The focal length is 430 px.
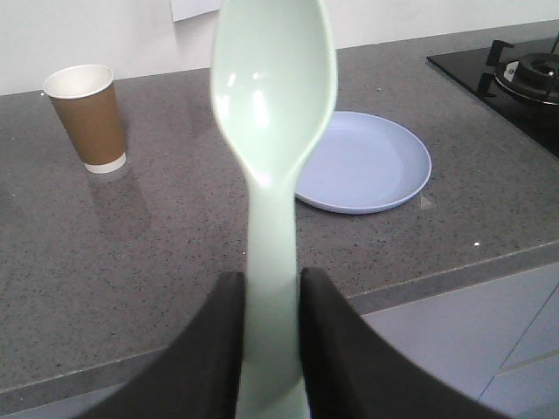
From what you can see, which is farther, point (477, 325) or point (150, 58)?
point (150, 58)

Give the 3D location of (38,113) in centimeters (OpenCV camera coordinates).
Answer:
(-38.9, -13.7, 73.8)

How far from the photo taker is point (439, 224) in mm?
530

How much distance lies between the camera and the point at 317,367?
0.242ft

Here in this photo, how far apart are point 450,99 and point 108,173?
577mm

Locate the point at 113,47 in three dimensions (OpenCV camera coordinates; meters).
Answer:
(-0.282, -0.268, 0.792)

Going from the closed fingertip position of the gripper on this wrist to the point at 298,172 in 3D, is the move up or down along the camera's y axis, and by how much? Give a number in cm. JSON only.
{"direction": "up", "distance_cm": 3.7}

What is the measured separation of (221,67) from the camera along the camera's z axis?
14.1cm

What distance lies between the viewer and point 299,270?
0.48 m

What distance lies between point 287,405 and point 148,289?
0.39 m

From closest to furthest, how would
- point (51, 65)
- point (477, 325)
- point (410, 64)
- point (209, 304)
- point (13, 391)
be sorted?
point (209, 304)
point (13, 391)
point (477, 325)
point (51, 65)
point (410, 64)

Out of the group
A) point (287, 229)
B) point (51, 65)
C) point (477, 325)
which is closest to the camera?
point (287, 229)

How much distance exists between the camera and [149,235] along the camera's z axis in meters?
0.52

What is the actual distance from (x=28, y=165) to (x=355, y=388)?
671 mm

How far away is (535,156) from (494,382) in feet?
1.40

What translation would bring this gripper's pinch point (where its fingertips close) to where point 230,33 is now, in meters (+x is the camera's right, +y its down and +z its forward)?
(-0.013, -0.083, 0.022)

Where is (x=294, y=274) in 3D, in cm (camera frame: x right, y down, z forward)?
(0.7, 2.1, 11.4)

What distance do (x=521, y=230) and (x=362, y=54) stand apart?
20.37 inches

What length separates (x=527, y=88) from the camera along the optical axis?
0.75 m

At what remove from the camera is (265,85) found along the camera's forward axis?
13.9 centimetres

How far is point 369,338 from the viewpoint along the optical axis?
0.271 ft

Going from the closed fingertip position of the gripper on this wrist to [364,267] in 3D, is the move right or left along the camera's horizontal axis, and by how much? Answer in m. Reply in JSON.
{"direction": "right", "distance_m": 0.106}

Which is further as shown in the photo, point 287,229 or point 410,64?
point 410,64

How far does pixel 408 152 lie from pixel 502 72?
334 millimetres

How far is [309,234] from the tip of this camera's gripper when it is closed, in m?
0.41

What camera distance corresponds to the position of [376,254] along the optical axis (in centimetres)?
49.7

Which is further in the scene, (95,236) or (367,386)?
(95,236)
